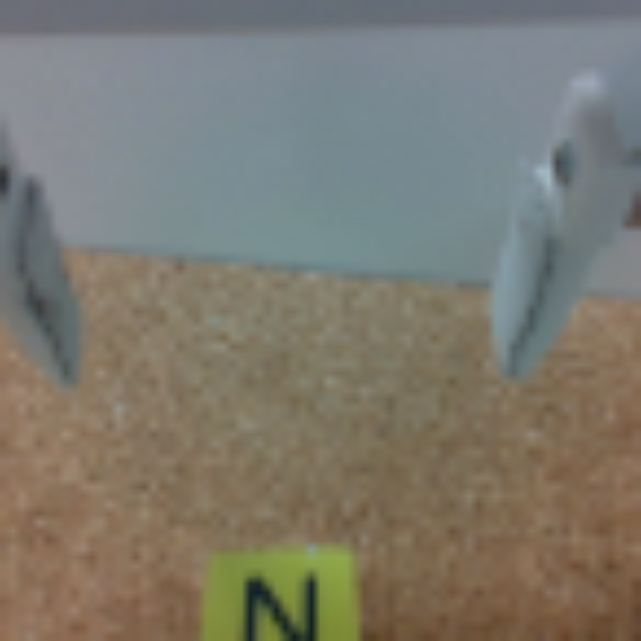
(1) What's the camera's distance to the spot at pixel (329, 118)? Report lengths in metres. Number only.
Solution: 0.322
(2) Range to the spot at pixel (294, 118)? Report lengths in metres. Number only.
Solution: 0.324
(3) Depth check: is the spot at pixel (232, 443) in front of the spot at pixel (504, 601) from the camera's point of view? (yes/no)
Solution: no
(4) Depth estimate for the spot at pixel (469, 223), please. Report lengths in metres. Number only.
Solution: 0.333
(5) Estimate how far from the lens the spot at pixel (171, 557) is. Report lengths in metres. Number only.
Solution: 0.249
